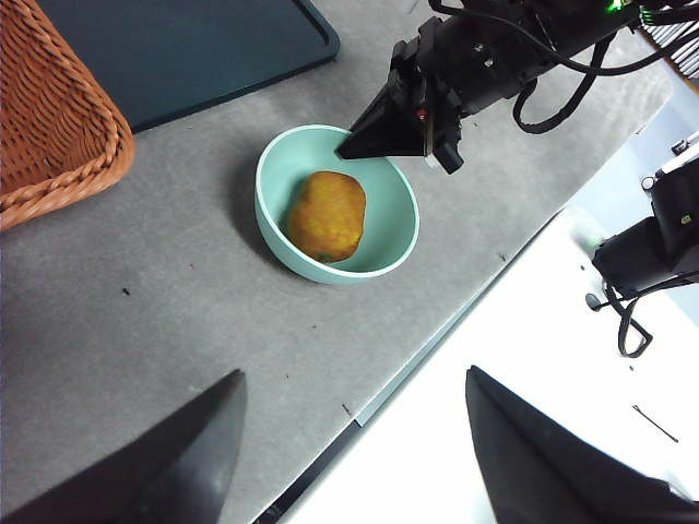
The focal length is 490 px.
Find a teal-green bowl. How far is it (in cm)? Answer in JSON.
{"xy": [301, 152], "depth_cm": 37.4}
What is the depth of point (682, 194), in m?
0.420
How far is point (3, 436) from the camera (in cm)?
24.8
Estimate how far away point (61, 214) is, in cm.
30.6
